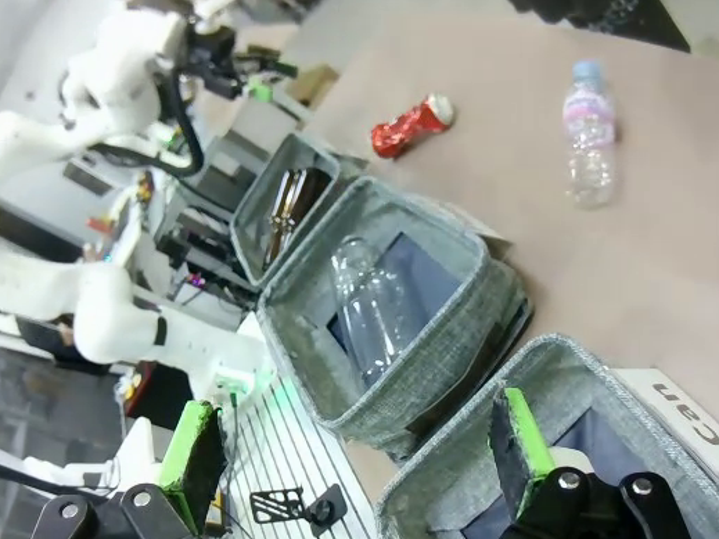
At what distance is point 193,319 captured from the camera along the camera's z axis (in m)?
0.995

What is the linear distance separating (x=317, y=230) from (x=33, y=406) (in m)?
4.332

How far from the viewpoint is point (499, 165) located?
1.907 ft

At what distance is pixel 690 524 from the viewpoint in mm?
265

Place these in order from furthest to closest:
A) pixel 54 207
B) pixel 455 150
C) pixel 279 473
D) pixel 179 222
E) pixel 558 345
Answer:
pixel 54 207
pixel 179 222
pixel 279 473
pixel 455 150
pixel 558 345

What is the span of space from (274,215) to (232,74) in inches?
10.25

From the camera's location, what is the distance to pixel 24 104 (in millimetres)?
4164

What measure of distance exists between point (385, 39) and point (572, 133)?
62.5 cm

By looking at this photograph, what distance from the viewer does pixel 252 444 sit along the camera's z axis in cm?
95.0

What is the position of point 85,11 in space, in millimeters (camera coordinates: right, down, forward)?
(-2791, -2700, 4176)

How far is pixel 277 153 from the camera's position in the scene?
918 millimetres

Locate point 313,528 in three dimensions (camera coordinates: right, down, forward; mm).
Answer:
(-71, 413, 728)

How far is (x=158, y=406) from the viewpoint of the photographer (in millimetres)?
2478

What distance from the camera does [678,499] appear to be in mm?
280

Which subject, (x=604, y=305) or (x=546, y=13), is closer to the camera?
(x=604, y=305)

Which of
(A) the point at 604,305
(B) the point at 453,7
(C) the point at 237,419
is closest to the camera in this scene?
(A) the point at 604,305

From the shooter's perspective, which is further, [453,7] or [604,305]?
[453,7]

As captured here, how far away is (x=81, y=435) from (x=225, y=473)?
3.854m

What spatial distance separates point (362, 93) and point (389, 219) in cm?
39.6

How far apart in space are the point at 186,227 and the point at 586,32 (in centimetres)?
211.1

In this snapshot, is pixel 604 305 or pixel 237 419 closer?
pixel 604 305

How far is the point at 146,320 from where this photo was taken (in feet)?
2.976

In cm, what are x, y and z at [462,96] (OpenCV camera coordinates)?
(15.0, -25.3, 69.7)
